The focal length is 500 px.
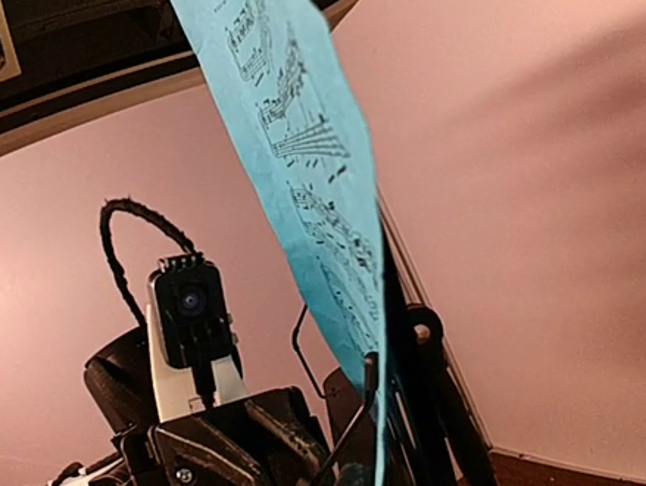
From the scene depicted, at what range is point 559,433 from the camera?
79.3 centimetres

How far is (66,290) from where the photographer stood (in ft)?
2.50

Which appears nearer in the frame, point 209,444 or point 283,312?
point 209,444

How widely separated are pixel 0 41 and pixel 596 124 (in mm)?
2514

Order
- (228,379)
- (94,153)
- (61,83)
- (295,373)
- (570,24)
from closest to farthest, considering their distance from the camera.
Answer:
1. (228,379)
2. (570,24)
3. (94,153)
4. (295,373)
5. (61,83)

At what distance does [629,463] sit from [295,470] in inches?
28.60

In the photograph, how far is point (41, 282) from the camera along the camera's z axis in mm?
746

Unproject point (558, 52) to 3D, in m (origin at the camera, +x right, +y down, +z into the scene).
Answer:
(0.287, -0.234, 0.535)

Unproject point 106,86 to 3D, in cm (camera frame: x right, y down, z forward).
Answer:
(-143.2, -100.0, 296.2)

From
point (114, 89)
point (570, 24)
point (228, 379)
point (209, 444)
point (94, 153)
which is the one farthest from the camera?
point (114, 89)

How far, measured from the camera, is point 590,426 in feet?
2.35

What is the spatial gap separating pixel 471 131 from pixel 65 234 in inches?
26.77

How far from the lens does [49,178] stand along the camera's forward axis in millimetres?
767

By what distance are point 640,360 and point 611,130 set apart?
326 mm

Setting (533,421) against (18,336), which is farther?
(533,421)

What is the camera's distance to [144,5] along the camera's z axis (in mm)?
2865

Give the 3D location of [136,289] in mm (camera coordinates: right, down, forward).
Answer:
(-317, 80, 808)

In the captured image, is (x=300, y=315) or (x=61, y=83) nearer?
(x=300, y=315)

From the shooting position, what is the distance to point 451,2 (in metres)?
0.65

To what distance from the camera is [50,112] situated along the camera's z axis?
9.261 feet

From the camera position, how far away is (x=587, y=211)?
59.2 centimetres

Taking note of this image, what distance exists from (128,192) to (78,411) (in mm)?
383

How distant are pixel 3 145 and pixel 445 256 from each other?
2948 millimetres
